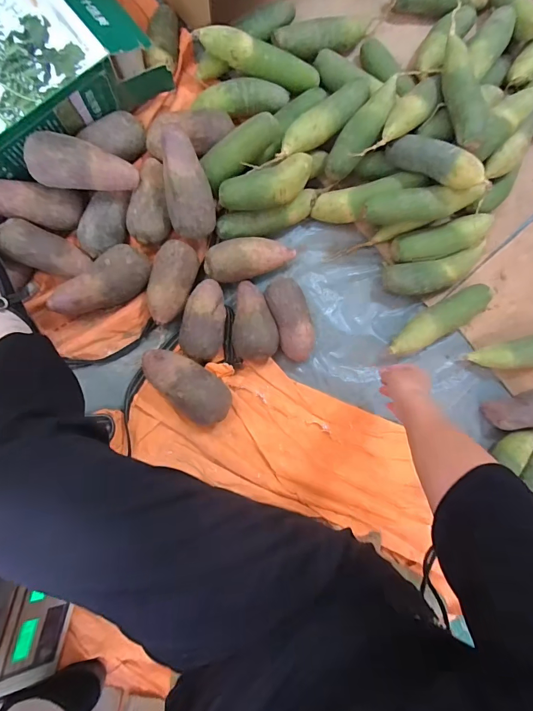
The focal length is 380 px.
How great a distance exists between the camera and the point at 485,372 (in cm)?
73.6

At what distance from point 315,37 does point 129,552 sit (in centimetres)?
85.8

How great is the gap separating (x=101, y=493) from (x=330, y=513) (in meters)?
0.490

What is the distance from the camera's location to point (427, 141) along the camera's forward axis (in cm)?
63.6

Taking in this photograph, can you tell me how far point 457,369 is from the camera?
0.735 metres

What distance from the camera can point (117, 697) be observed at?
63.4cm

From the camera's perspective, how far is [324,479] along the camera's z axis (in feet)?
2.261

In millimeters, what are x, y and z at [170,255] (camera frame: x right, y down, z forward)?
(-157, -163, 617)

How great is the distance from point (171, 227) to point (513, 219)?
67.4 cm

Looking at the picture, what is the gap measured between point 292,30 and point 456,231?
1.527 ft

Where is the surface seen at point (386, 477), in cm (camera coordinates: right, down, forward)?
(21.9, 22.3, 69.1)

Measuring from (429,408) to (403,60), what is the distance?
2.563ft

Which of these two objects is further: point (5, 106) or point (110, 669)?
point (110, 669)

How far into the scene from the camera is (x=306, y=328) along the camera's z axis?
647 mm

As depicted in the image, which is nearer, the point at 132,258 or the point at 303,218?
the point at 132,258

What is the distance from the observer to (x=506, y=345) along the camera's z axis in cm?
71.8

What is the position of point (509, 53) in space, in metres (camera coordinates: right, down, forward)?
(0.472, -0.587, 0.735)

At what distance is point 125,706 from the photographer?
0.634 m

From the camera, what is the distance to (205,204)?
60.6 cm

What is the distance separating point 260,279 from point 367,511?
46.4cm
